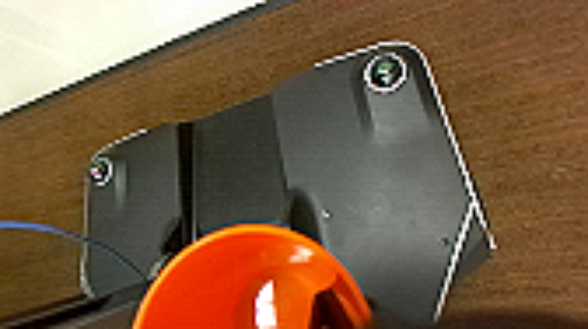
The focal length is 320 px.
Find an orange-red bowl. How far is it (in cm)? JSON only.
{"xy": [236, 281], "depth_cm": 13.4}
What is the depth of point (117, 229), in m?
0.574
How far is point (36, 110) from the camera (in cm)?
107.0
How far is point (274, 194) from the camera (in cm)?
49.8
